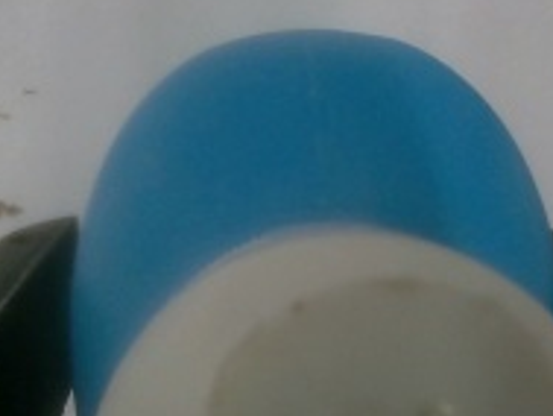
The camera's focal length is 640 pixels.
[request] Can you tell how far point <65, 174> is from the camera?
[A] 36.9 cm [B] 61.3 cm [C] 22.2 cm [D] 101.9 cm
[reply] C
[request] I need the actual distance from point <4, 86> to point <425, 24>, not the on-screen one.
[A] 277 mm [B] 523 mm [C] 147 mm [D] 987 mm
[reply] C
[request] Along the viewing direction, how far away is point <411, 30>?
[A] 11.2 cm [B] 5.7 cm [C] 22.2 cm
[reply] C
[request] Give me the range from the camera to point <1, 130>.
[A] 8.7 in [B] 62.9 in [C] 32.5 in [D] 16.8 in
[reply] A
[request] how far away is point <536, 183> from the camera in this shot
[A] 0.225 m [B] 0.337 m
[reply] A
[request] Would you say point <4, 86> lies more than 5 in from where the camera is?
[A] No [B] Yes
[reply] B
